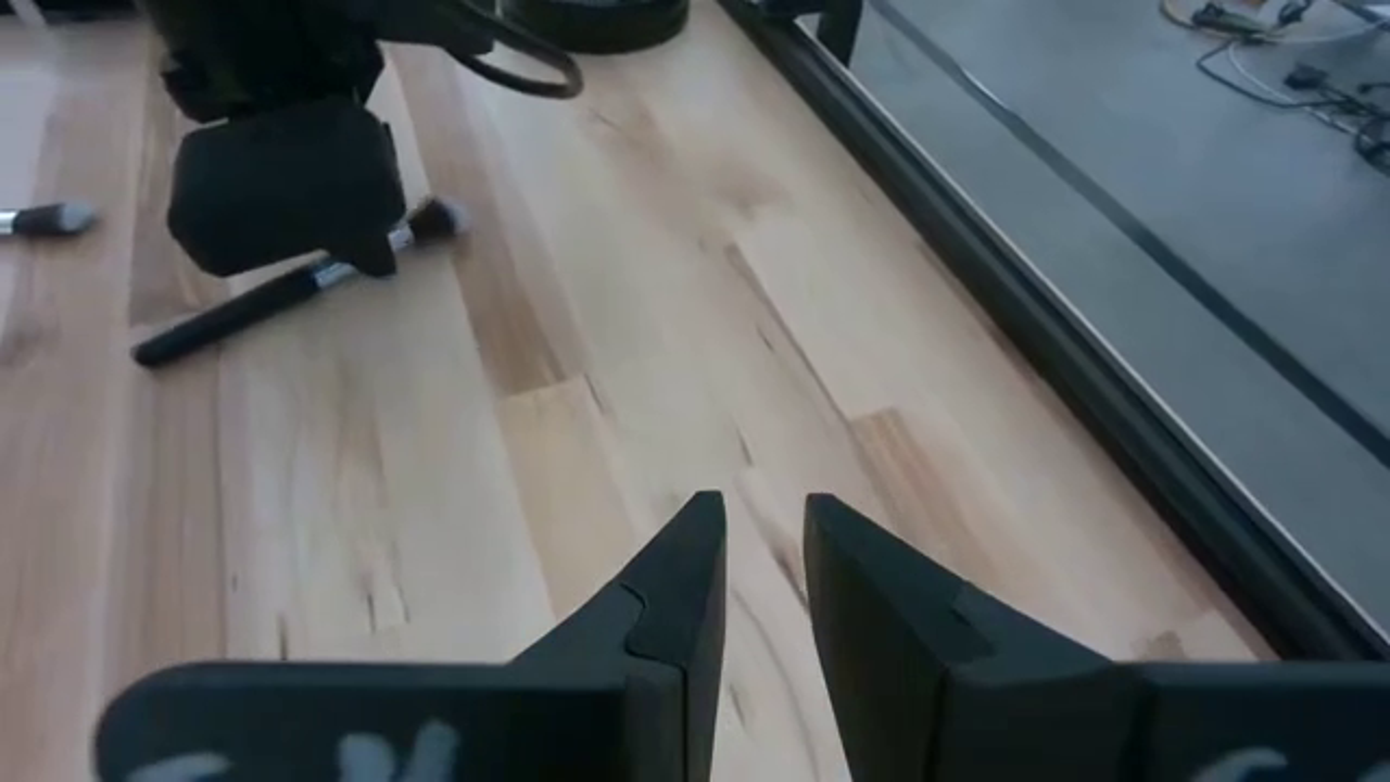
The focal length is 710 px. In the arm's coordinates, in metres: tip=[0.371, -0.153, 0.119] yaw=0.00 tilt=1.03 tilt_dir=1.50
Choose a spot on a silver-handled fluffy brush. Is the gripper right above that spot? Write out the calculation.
Silver-handled fluffy brush: at (59, 218)
Spot straight below the gripper: (685, 723)
Offset right in the picture: about -0.282 m
Offset up in the picture: about 0.201 m
Picture right, in the arm's axes = (cos(yaw), sin(yaw)) = (cos(0.00), sin(0.00)) = (1.000, 0.000)
Picture up, in the arm's axes = (-sin(yaw), cos(yaw)) = (0.000, 1.000)
Move = offset right * picture right + offset up * picture up = -0.282 * (1.000, 0.000) + 0.201 * (0.000, 1.000) = (-0.282, 0.201) m
Goal = tip + move = (0.371, -0.153) + (-0.282, 0.201) = (0.089, 0.048) m
Length of the move = sqrt((-0.282)^2 + 0.201^2) = 0.346 m
Lined up (within 0.02 m)? 0.346 >= 0.02, so no
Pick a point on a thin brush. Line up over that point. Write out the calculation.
Thin brush: at (437, 220)
Spot straight below the gripper: (685, 723)
Offset right in the picture: about -0.121 m
Offset up in the picture: about 0.220 m
Picture right, in the arm's axes = (cos(yaw), sin(yaw)) = (cos(0.00), sin(0.00)) = (1.000, 0.000)
Picture up, in the arm's axes = (-sin(yaw), cos(yaw)) = (0.000, 1.000)
Move = offset right * picture right + offset up * picture up = -0.121 * (1.000, 0.000) + 0.220 * (0.000, 1.000) = (-0.121, 0.220) m
Goal = tip + move = (0.371, -0.153) + (-0.121, 0.220) = (0.250, 0.067) m
Length of the move = sqrt((-0.121)^2 + 0.220^2) = 0.251 m
Lined up before moving (within 0.02 m)? 0.251 >= 0.02, so no
